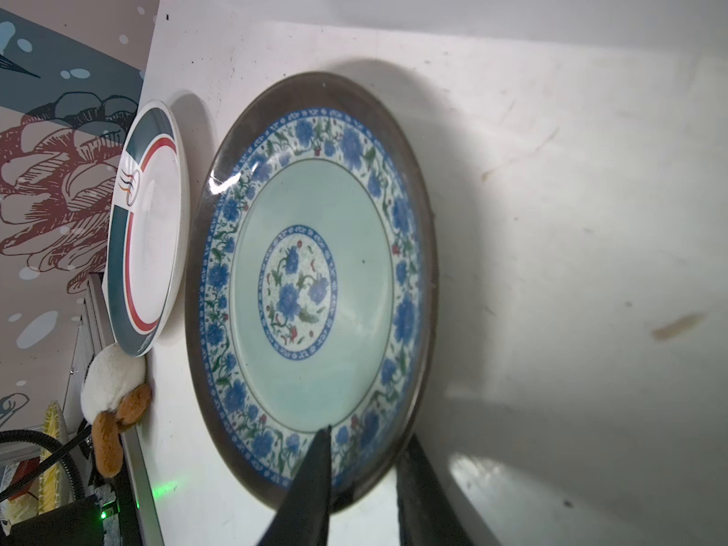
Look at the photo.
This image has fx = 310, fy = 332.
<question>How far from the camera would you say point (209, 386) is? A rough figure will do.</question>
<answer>About 15 centimetres</answer>
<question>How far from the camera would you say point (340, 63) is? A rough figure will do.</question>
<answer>About 12 centimetres</answer>
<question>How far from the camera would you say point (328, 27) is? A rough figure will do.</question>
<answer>About 13 centimetres</answer>
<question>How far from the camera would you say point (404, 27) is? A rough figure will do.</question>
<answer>About 10 centimetres</answer>
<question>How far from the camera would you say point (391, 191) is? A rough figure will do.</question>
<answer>About 9 centimetres</answer>
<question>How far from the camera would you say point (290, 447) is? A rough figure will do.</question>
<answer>About 12 centimetres</answer>
